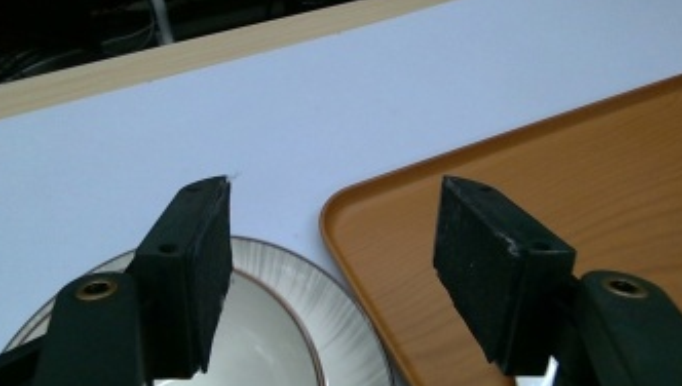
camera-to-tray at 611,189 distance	313 mm
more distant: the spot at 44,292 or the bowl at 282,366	the spot at 44,292
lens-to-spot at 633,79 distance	411 mm
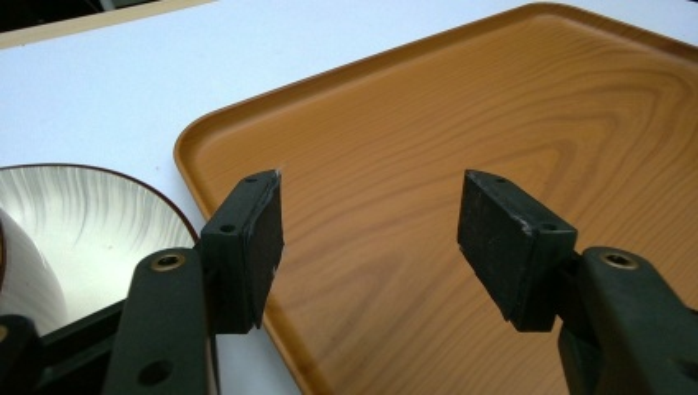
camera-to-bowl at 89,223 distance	160 mm
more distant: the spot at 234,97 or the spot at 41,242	the spot at 234,97
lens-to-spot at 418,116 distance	230 mm
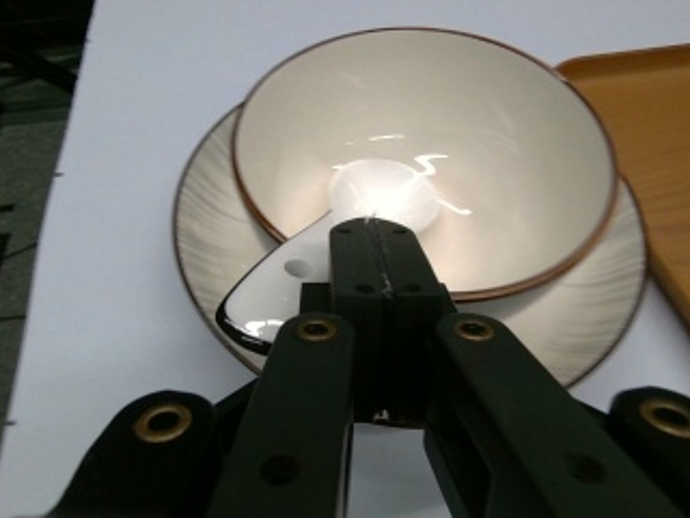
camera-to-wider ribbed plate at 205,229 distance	185 mm
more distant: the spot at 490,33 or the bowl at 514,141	the spot at 490,33
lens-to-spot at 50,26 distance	1358 mm
